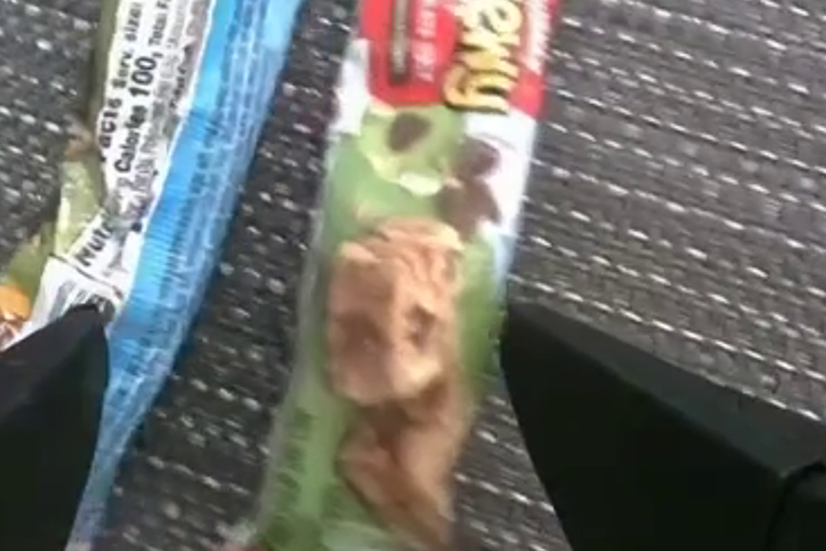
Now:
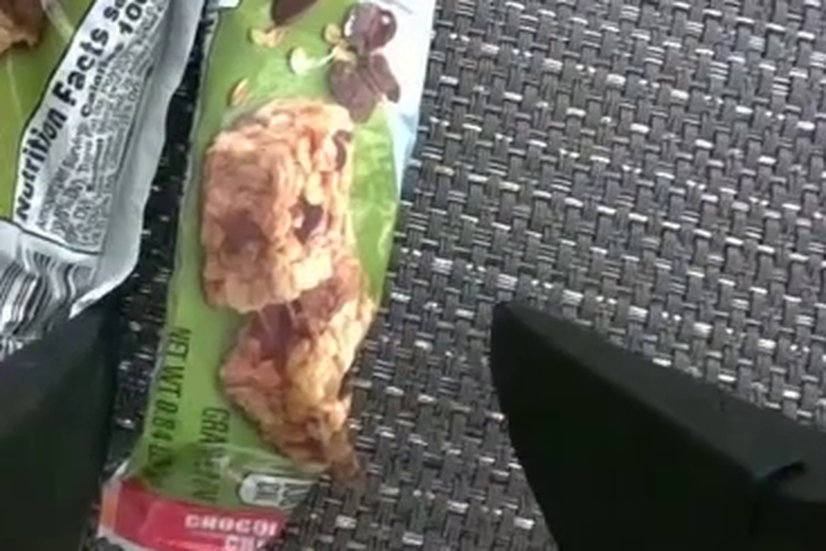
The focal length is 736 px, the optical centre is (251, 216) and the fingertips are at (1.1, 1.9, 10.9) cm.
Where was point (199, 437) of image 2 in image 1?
[317, 513]
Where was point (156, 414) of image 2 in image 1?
[278, 490]
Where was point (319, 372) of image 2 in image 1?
[426, 460]
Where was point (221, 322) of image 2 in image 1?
[342, 411]
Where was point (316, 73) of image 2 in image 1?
[429, 196]
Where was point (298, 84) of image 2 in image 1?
[413, 205]
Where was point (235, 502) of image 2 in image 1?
out of view
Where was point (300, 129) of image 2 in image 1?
[415, 245]
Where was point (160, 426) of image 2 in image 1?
[284, 501]
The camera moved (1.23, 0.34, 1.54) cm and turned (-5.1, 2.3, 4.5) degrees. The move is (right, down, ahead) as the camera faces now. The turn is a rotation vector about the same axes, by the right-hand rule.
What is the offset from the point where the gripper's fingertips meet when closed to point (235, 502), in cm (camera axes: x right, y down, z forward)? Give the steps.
Match in image 1: out of view, so can't triangulate
Depth ≈ 9.3 cm
Right of the camera = (x - centre x) × depth / focal length = (235 - 251) × 9.3 / 736 = -0.2 cm
Down from the camera = (y - centre y) × depth / focal length = (502 - 216) × 9.3 / 736 = 3.6 cm
From the fingertips = (right, down, depth) - fingertips = (-0.2, 3.6, 9.3) - (1.1, 1.9, 10.9) = (-1.3, 1.7, -1.6) cm
Between the fingers? maybe
